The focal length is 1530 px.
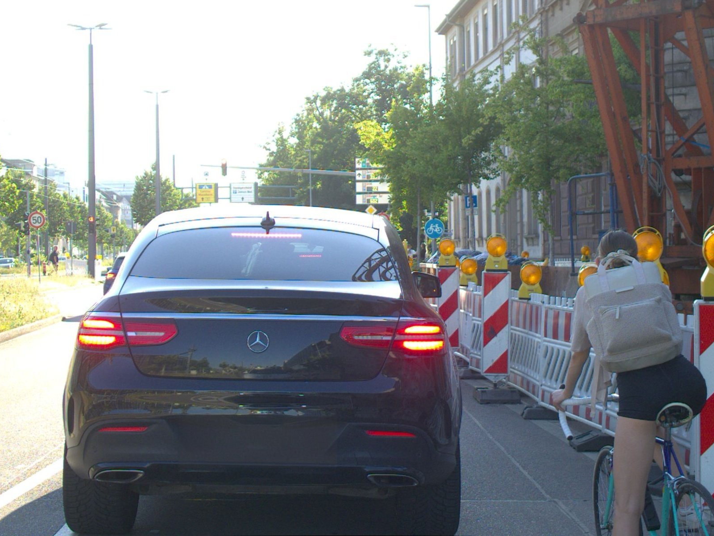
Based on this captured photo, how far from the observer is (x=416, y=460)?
7.00 m

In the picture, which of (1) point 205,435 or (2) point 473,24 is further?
(2) point 473,24

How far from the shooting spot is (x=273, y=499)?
7358 millimetres

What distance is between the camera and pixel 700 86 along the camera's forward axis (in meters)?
17.6

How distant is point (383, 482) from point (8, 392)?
933 cm

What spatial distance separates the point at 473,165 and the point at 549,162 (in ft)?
41.1

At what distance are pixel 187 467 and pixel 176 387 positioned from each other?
1.21 feet

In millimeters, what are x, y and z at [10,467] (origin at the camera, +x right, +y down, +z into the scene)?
(-2350, 1347, 10343)

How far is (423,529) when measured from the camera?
24.2 feet

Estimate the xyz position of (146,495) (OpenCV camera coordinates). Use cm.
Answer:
(-109, 117, 790)

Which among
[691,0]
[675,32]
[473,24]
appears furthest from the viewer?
[473,24]

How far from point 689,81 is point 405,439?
11.6m

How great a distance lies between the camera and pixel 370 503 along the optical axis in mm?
7865

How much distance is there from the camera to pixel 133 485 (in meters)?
7.15

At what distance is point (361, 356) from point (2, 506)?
2.99 metres

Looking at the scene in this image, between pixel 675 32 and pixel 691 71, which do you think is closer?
pixel 675 32

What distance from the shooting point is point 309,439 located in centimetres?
695

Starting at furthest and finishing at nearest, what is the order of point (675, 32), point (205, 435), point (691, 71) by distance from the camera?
point (691, 71), point (675, 32), point (205, 435)

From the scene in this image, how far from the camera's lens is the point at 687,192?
16.0 m

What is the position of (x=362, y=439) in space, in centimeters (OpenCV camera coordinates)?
(3, 78, 700)

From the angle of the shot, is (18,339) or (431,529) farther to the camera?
(18,339)

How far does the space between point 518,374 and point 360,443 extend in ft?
28.1

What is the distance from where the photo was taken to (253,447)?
276 inches
